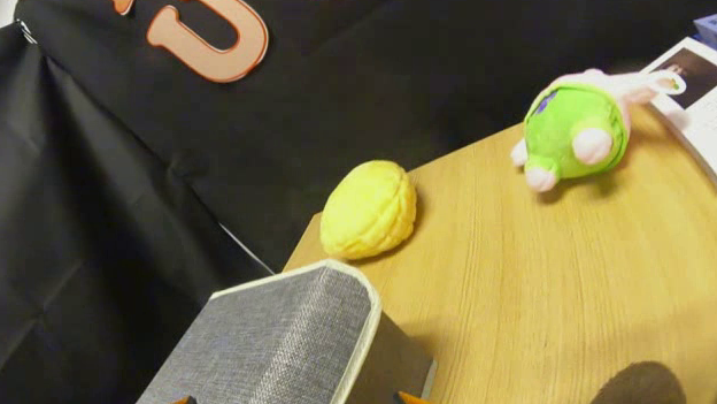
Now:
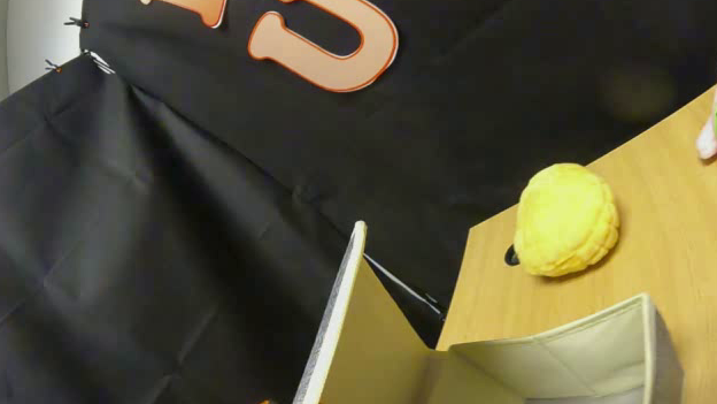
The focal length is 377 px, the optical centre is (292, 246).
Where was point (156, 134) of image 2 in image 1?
[58, 102]
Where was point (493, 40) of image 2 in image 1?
[353, 47]
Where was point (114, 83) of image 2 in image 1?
[33, 52]
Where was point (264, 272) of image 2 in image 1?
[126, 236]
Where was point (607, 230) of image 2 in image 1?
[392, 221]
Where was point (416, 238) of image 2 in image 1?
[272, 219]
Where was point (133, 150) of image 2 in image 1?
[34, 116]
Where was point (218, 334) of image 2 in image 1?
[78, 287]
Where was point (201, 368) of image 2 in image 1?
[61, 317]
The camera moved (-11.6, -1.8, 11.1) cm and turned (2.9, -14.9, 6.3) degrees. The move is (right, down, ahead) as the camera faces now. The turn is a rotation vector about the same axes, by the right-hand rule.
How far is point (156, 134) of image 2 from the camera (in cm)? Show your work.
Match in image 1: (58, 102)
Lens distortion: too large to triangulate
Depth by eye ≈ 97.9 cm
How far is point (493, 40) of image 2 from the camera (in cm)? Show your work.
Match in image 1: (353, 47)
Lens distortion: too large to triangulate
Depth by eye ≈ 48.3 cm
